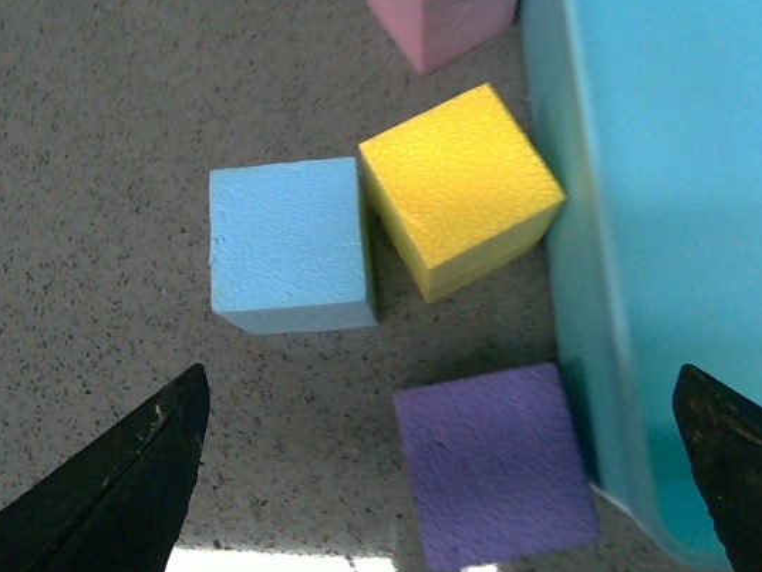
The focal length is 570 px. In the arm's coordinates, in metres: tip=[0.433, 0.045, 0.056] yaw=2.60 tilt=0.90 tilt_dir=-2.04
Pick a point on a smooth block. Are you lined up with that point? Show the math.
Smooth block: pixel (290, 266)
Spot straight below the gripper: (428, 423)
Offset right in the image ≈ -0.050 m
Offset up in the image ≈ 0.055 m
Image right, in the arm's axes = (cos(yaw), sin(yaw)) = (cos(2.60), sin(2.60)) = (-0.857, 0.516)
Image up, in the arm's axes = (-sin(yaw), cos(yaw)) = (-0.516, -0.857)
Move = offset right × image right + offset up × image up = -0.050 × (-0.857, 0.516) + 0.055 × (-0.516, -0.857) = (0.014, -0.073) m
Goal = tip + move = (0.433, 0.045) + (0.014, -0.073) = (0.447, -0.028) m
Distance to move = √(0.014² + (-0.073)²) = 0.074 m
Lined up (within 0.02 m)? 0.074 ≥ 0.02, so no
